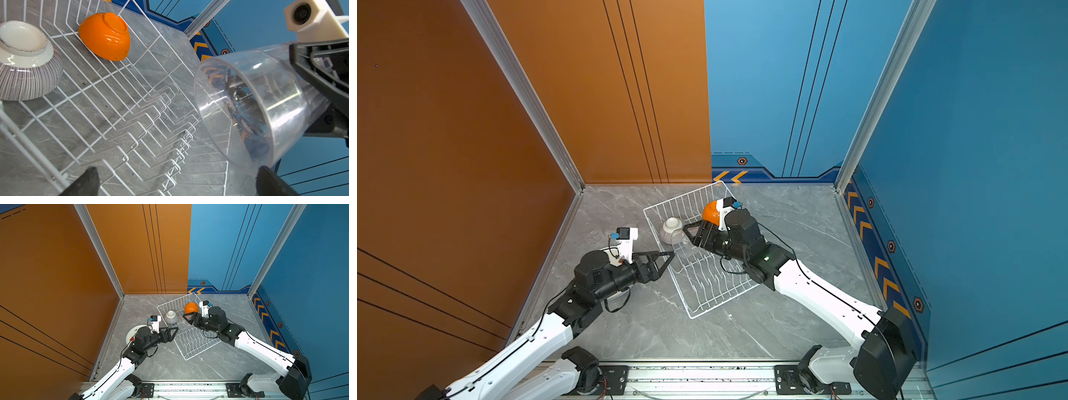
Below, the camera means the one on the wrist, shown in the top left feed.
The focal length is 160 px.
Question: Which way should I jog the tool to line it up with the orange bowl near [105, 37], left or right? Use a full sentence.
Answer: From the hand's current position, the orange bowl near [105, 37] is to the left.

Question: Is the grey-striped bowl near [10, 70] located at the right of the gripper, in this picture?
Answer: no

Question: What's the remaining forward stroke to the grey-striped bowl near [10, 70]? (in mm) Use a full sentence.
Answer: The approach-axis offset between the TCP and the grey-striped bowl near [10, 70] is 126 mm.

